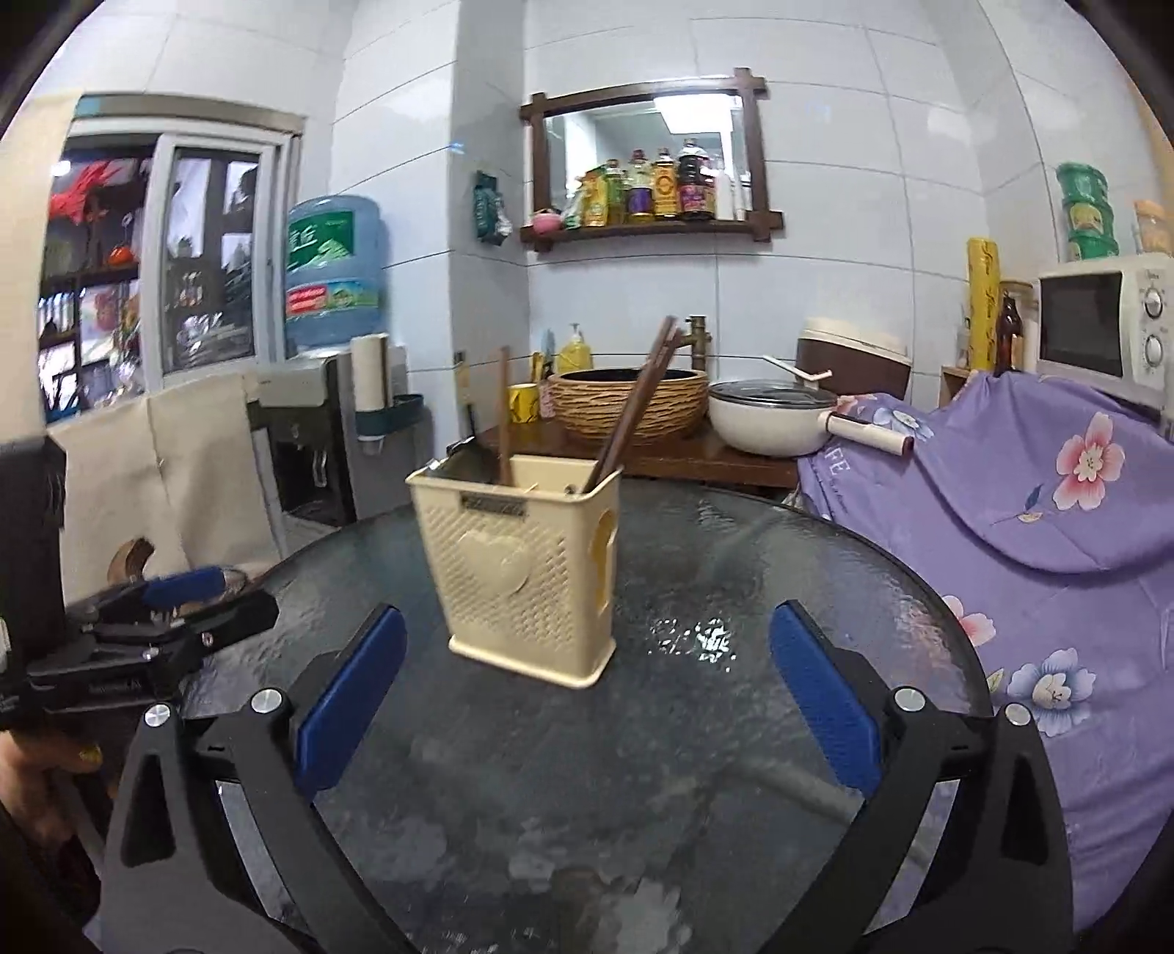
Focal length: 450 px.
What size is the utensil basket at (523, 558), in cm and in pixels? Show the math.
Real size ≈ 17.0 cm
Edges: (507, 669), (514, 455)
Apparent size = √((514 − 507)² + (669 − 455)²) = 214 px
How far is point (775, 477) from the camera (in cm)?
80.9
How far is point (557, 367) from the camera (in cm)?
133.0
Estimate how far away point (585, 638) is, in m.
0.30
